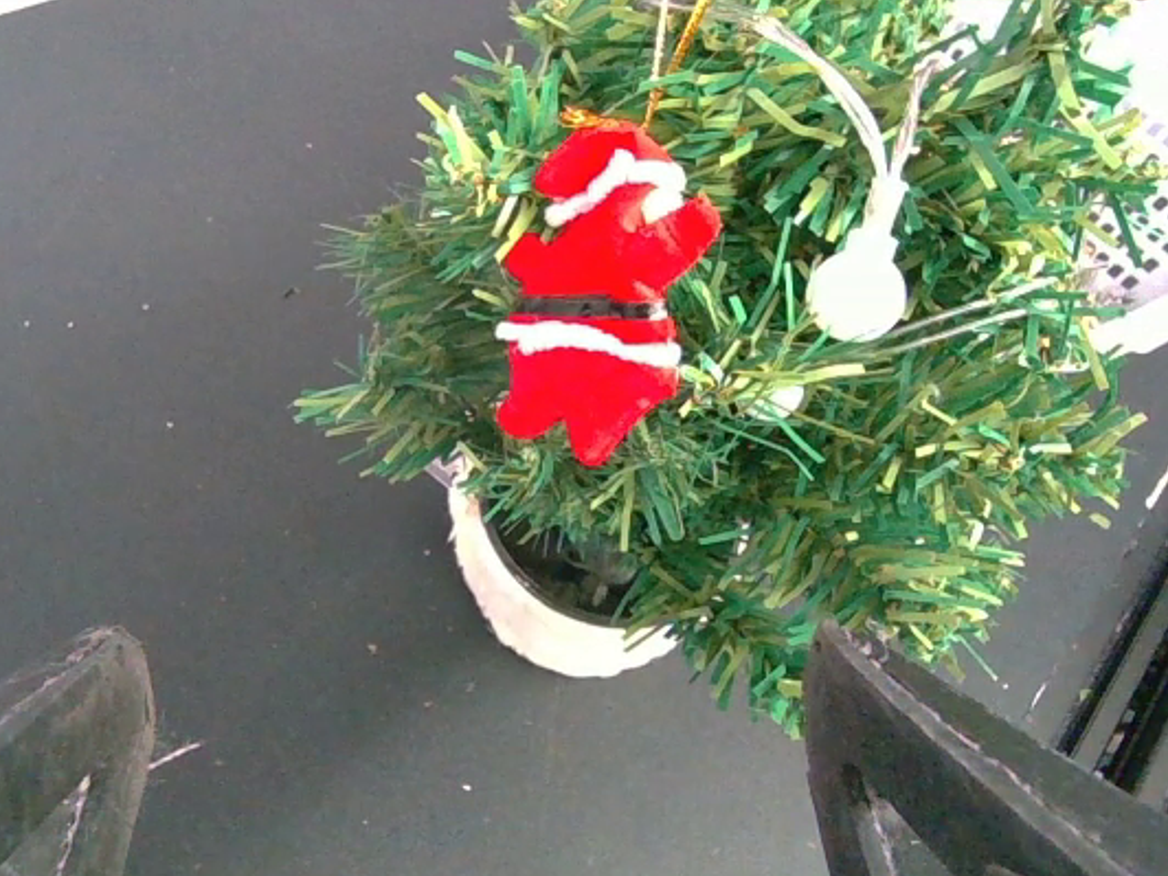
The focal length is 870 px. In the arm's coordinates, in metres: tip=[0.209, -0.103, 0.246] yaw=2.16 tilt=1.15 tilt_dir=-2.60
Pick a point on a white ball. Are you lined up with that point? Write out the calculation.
White ball: at (857, 295)
Going straight down, the gripper lands: below the picture
Offset right in the picture ~ 0.059 m
Offset up in the picture ~ 0.063 m
Picture right, in the arm's axes = (cos(yaw), sin(yaw)) = (cos(2.16), sin(2.16)) = (-0.556, 0.831)
Picture up, in the arm's axes = (-sin(yaw), cos(yaw)) = (-0.831, -0.556)
Move = offset right * picture right + offset up * picture up = 0.059 * (-0.556, 0.831) + 0.063 * (-0.831, -0.556) = (-0.085, 0.014) m
Goal = tip + move = (0.209, -0.103) + (-0.085, 0.014) = (0.124, -0.089) m
Distance to move = sqrt((-0.085)**2 + 0.014**2) = 0.086 m
Lined up (within 0.02 m)? 0.086 >= 0.02, so no
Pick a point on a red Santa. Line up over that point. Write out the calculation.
Red Santa: at (593, 352)
Going straight down, the gripper lands: below the picture
Offset right in the picture ~ 0.019 m
Offset up in the picture ~ 0.061 m
Picture right, in the arm's axes = (cos(yaw), sin(yaw)) = (cos(2.16), sin(2.16)) = (-0.556, 0.831)
Picture up, in the arm's axes = (-sin(yaw), cos(yaw)) = (-0.831, -0.556)
Move = offset right * picture right + offset up * picture up = 0.019 * (-0.556, 0.831) + 0.061 * (-0.831, -0.556) = (-0.061, -0.018) m
Goal = tip + move = (0.209, -0.103) + (-0.061, -0.018) = (0.148, -0.121) m
Distance to move = sqrt((-0.061)**2 + (-0.018)**2) = 0.064 m
Lined up before moving (within 0.02 m)? 0.064 >= 0.02, so no
